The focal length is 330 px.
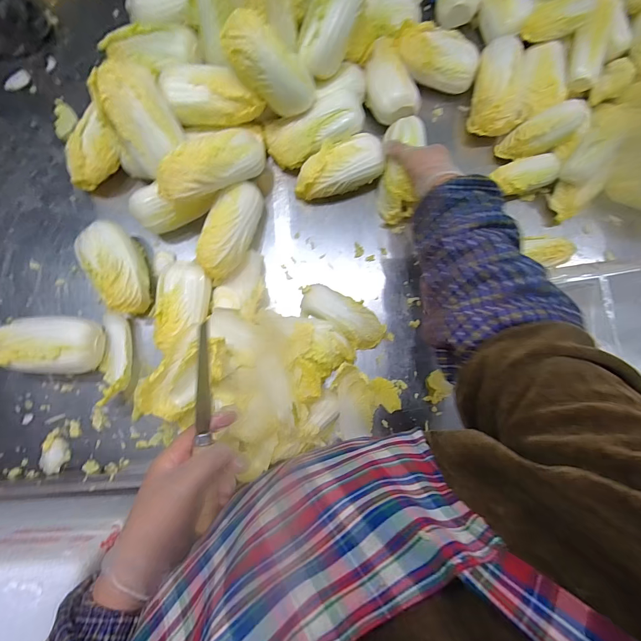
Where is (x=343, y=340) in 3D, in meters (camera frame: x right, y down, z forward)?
(0.032, 0.028, 0.471)

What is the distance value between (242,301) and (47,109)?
0.492m

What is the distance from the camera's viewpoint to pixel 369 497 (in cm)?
19.2

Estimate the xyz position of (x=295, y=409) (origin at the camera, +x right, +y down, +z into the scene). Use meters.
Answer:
(-0.032, 0.113, 0.422)

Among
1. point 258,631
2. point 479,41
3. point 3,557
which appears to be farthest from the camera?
point 479,41

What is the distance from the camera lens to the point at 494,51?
1.772ft

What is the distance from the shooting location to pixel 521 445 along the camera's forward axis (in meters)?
0.194

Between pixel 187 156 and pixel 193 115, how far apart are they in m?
0.099

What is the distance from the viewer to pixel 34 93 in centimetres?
57.9

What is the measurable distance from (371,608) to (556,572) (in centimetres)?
8.1

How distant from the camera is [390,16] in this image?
0.543m

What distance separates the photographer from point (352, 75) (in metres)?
0.522

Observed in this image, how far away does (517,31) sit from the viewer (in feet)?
1.806

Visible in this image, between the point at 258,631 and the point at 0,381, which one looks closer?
the point at 258,631

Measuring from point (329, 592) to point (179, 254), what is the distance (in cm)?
50.2

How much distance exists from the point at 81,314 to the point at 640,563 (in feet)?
2.083

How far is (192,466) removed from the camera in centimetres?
30.5

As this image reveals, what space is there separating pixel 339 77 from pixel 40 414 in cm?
67.3

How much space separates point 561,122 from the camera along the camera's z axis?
498 millimetres

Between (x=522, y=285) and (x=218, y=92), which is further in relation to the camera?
(x=218, y=92)

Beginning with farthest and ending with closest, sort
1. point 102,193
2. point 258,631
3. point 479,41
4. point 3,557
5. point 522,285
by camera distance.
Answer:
1. point 479,41
2. point 102,193
3. point 3,557
4. point 522,285
5. point 258,631

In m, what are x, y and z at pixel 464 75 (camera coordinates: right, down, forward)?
(0.237, -0.405, 0.552)

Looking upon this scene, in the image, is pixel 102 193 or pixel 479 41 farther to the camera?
pixel 479 41
